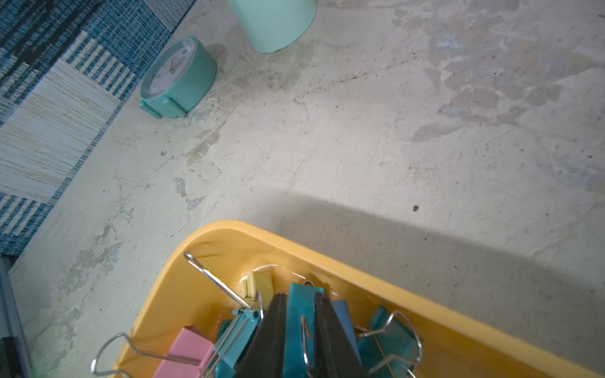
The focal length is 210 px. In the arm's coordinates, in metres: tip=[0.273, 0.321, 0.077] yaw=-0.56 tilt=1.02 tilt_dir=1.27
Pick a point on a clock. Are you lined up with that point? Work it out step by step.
Clock: pixel (178, 79)
Going straight down, the gripper lands at: (300, 308)
Error right in the picture ~ -0.194 m
Error up in the picture ~ 0.268 m
Picture right, in the arm's axes = (cos(yaw), sin(yaw)) = (cos(-0.56), sin(-0.56)) = (0.847, -0.531)
Picture up, in the arm's axes = (-sin(yaw), cos(yaw)) = (0.531, 0.847)
Move = error right * picture right + error up * picture up = -0.194 * (0.847, -0.531) + 0.268 * (0.531, 0.847) = (-0.022, 0.330) m
New position = tip + move = (0.273, 0.321) + (-0.022, 0.330) = (0.251, 0.651) m
Distance to move = sqrt((-0.022)**2 + 0.330**2) = 0.331 m
Lined up (within 0.02 m)? 0.331 >= 0.02, so no
